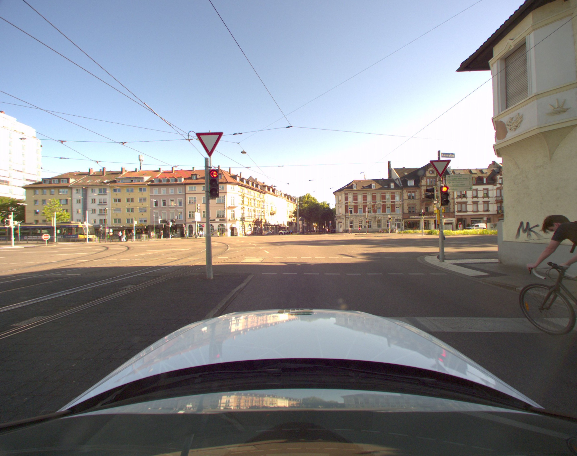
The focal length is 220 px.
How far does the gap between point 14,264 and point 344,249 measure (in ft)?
56.8

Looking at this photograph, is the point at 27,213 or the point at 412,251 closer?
the point at 412,251

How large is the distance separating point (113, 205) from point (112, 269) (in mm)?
65801

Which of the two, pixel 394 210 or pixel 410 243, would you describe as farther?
pixel 394 210

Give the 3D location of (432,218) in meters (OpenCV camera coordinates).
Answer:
(36.61, -2.06, 56.43)

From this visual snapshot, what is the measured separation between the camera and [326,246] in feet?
55.1

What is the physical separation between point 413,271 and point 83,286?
9.72 meters

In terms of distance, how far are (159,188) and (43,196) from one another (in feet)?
105

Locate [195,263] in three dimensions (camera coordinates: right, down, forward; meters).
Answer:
(-4.20, 1.55, 9.33)

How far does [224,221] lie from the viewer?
2282 inches

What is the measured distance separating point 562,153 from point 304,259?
8.69m

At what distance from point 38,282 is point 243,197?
57.9m

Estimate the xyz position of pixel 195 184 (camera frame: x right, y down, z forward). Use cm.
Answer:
(-2610, -1130, 5816)

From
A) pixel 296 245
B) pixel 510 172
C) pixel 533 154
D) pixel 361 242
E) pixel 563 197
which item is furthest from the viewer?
pixel 361 242

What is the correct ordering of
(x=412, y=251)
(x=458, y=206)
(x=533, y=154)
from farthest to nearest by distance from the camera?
(x=458, y=206)
(x=412, y=251)
(x=533, y=154)

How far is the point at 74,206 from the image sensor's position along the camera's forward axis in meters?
58.7

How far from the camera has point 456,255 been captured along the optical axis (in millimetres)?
10381

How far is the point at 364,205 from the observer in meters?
57.5

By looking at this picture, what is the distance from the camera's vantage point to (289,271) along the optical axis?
24.5 ft

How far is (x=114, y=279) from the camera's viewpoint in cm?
655

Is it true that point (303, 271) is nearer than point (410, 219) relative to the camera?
Yes

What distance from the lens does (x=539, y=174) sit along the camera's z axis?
6.40m

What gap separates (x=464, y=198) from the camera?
56.9 metres
